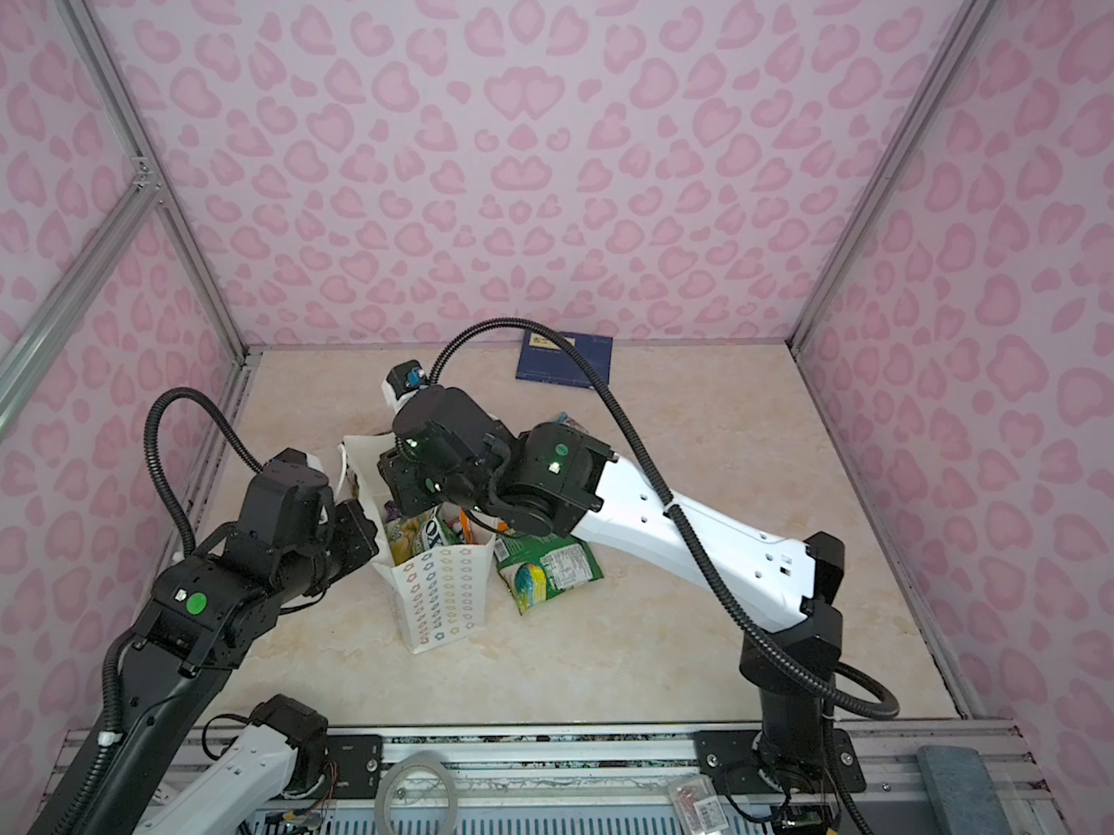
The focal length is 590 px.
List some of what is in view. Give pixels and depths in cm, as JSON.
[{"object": "aluminium base rail", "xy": [599, 779], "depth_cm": 74.3}, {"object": "grey foam block", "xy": [963, 797], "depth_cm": 70.0}, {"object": "small clear plastic packet", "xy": [696, 804], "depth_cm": 69.9}, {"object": "clear coiled tube", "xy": [433, 762], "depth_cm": 70.8}, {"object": "aluminium frame strut", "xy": [138, 190], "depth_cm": 90.2}]
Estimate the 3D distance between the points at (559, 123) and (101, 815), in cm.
95.9
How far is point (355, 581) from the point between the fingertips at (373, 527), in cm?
8.1
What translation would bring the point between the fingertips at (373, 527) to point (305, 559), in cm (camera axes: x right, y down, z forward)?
-3.0, -0.7, -16.5
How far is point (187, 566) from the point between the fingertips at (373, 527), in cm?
26.3
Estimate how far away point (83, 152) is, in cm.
81.1
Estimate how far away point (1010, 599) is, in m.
0.79
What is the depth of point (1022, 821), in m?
0.71
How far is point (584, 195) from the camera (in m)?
1.02
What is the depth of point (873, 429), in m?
1.06
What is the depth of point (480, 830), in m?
0.71
